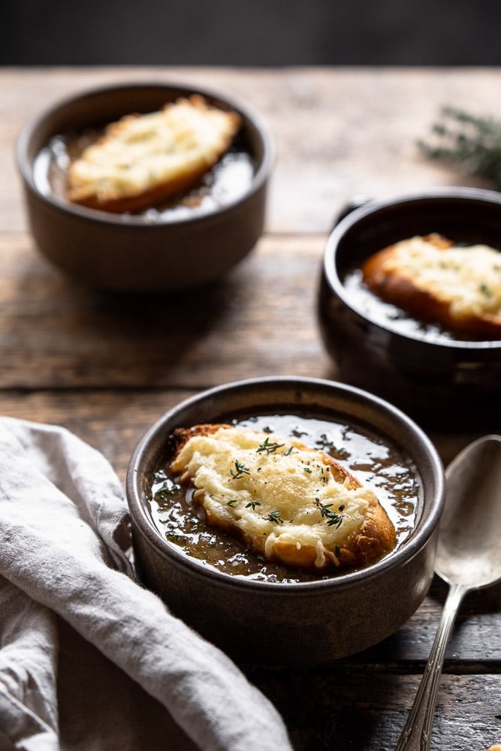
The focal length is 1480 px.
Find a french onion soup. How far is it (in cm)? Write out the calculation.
Pixel: (285, 496)
Opposite edges: (152, 491), (415, 502)
Size in pixels = √((415 − 152)² + (502 − 491)²) = 263 px
Actual size ≈ 11.0 cm
Depth = focal length × actual size / size in pixels = 1480 × 11.0 / 263 = 61.9 cm
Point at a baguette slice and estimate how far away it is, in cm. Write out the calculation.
Pixel: (281, 496)
Opposite edges: (170, 442), (389, 550)
Size in pixels = √((389 − 170)² + (550 − 442)²) = 244 px
Actual size ≈ 10.0 cm
Depth = focal length × actual size / size in pixels = 1480 × 10.0 / 244 = 60.7 cm
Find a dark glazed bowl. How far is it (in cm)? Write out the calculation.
Pixel: (286, 604)
Opposite edges: (146, 432), (401, 624)
Size in pixels = √((401 − 146)² + (624 − 432)²) = 319 px
Actual size ≈ 12.7 cm
Depth = focal length × actual size / size in pixels = 1480 × 12.7 / 319 = 58.9 cm
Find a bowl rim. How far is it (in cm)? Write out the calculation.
Pixel: (285, 587)
Opposite edges: (128, 493), (443, 493)
Size in pixels = 443 − 128 = 315 px
Actual size ≈ 12.8 cm
Depth = focal length × actual size / size in pixels = 1480 × 12.8 / 315 = 60.1 cm
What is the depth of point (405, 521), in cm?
61.7
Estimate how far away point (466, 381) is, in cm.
71.6
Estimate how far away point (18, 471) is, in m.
0.661
